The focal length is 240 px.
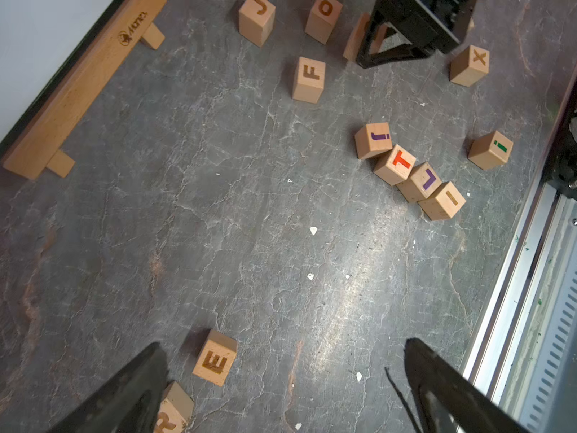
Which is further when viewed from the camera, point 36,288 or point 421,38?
point 36,288

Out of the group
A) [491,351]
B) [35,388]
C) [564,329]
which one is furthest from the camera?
[564,329]

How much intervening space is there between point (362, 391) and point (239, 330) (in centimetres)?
15.1

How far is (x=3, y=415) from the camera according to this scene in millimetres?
208

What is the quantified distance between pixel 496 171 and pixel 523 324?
18.8cm

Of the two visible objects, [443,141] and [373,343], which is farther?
[443,141]

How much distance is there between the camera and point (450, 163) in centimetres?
32.2

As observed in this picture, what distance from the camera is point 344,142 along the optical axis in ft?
0.969

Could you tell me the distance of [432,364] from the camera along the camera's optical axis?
80mm

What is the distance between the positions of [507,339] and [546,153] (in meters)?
0.252

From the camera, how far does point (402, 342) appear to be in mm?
285

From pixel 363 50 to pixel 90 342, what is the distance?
1.242 feet

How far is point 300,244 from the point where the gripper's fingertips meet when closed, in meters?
0.179

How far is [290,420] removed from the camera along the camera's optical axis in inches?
9.97

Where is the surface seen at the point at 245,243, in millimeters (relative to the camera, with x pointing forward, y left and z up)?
(262, 47, -27)

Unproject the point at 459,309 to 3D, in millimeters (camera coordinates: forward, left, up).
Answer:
(303, -211, -107)

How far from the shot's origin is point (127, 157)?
247mm

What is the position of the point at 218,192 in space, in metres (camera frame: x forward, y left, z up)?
(0.261, 0.076, 0.025)

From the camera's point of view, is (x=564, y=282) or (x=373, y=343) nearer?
(x=373, y=343)

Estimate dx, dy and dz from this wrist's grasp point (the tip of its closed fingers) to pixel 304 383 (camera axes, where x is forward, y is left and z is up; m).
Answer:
(0.164, -0.018, -0.116)

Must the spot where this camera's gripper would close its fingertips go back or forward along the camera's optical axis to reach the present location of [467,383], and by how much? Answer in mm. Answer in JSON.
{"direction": "back", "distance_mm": 25}

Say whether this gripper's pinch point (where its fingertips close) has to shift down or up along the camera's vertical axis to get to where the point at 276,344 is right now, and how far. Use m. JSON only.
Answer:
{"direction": "down", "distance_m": 0.077}

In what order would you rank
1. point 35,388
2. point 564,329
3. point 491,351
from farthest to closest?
1. point 564,329
2. point 491,351
3. point 35,388

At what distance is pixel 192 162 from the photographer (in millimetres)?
259

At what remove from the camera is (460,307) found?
0.303 m

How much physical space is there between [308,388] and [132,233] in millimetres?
237

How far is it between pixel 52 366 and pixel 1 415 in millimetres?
50
